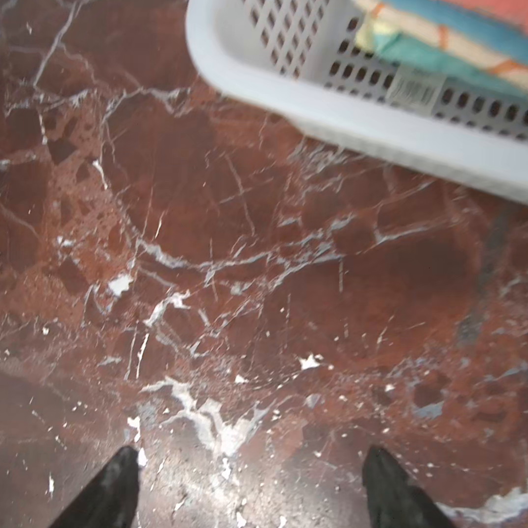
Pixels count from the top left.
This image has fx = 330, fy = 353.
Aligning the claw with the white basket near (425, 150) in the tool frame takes 6.6 cm to the right and 7.1 cm up.
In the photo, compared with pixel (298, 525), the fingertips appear higher.
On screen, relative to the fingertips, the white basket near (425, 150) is higher.
